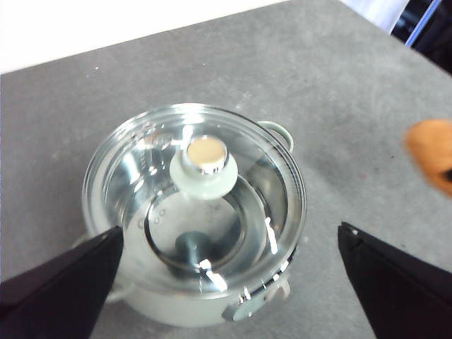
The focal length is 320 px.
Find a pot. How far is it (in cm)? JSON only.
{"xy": [205, 297], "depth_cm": 29.3}
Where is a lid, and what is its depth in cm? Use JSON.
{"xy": [194, 205], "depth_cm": 47.7}
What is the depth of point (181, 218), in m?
0.459
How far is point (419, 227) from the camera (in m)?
0.531
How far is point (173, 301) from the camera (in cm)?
30.0
